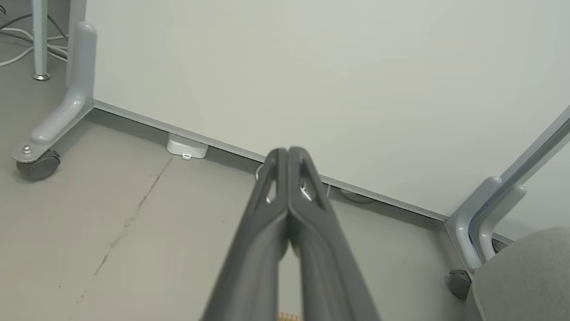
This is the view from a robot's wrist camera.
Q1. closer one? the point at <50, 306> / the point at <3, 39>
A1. The point at <50, 306>.

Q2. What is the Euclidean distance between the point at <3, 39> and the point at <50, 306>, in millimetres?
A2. 793mm.

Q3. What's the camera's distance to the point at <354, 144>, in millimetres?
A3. 763mm.

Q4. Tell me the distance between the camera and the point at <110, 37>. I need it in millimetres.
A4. 645mm.

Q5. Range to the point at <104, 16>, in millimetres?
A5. 620mm.

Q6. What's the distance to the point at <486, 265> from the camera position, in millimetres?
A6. 673mm.

